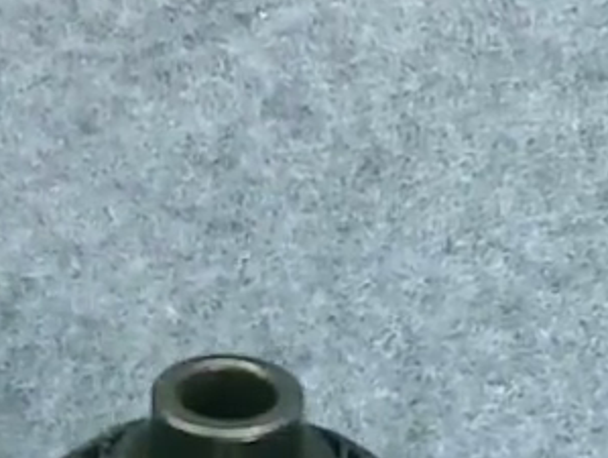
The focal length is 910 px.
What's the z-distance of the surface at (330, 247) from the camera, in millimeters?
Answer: Its depth is about 188 millimeters.
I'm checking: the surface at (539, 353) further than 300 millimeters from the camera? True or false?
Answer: False.
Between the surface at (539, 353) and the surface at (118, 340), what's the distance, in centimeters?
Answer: The distance is about 8 centimeters.
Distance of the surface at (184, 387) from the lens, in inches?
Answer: That's 5 inches.
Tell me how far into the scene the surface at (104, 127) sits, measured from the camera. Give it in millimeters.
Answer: Around 196 millimeters.
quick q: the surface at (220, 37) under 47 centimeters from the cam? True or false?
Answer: True.
